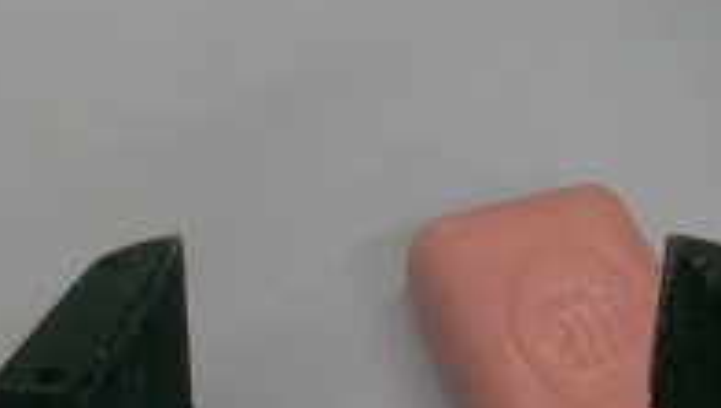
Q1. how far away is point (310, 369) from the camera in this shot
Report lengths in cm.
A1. 18.7 centimeters

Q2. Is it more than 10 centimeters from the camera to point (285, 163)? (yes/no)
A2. yes

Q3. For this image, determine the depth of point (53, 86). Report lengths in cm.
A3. 23.7 centimeters

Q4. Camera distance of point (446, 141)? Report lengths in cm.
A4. 23.1 centimeters

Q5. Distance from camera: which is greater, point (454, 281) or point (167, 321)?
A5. point (454, 281)

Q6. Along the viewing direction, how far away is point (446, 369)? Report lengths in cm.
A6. 17.5 centimeters

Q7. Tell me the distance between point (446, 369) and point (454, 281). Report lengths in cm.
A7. 2.0 centimeters

